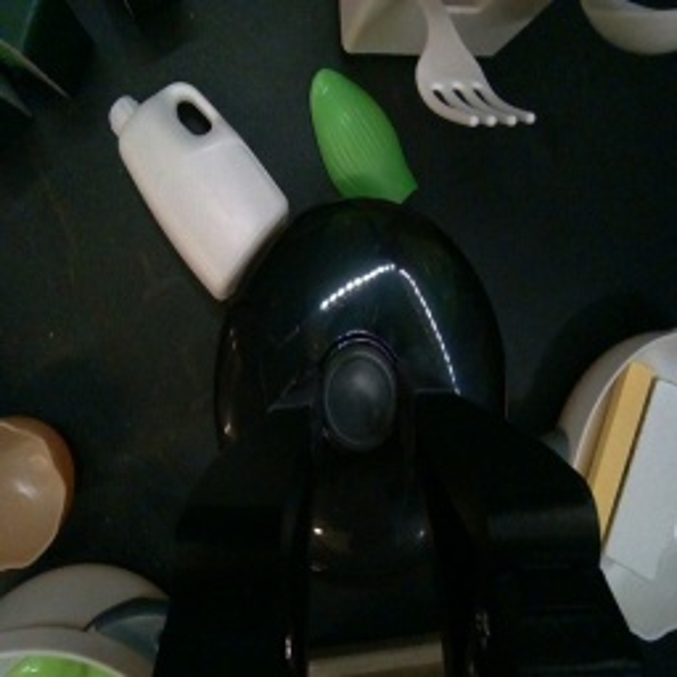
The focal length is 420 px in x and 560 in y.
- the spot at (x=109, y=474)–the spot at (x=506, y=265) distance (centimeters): 20.1
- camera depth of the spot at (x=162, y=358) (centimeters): 18.2
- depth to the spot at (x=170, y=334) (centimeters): 18.1
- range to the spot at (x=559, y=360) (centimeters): 21.8
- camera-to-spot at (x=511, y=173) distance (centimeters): 20.7
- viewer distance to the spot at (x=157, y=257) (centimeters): 17.9
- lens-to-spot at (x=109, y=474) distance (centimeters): 18.1
